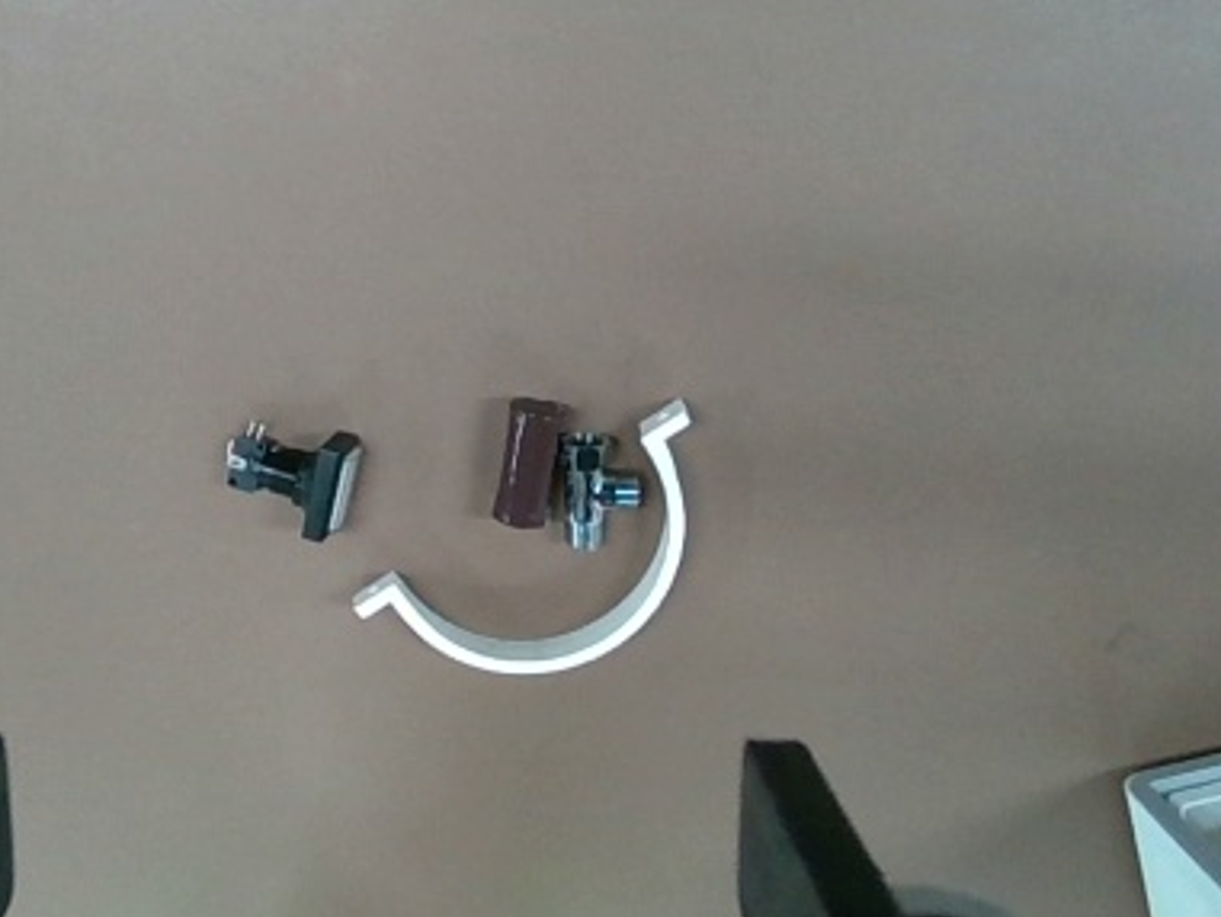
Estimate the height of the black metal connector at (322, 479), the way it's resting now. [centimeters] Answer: 2.8
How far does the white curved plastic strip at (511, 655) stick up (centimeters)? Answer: 2.5
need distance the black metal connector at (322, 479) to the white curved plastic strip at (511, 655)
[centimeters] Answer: 13.9
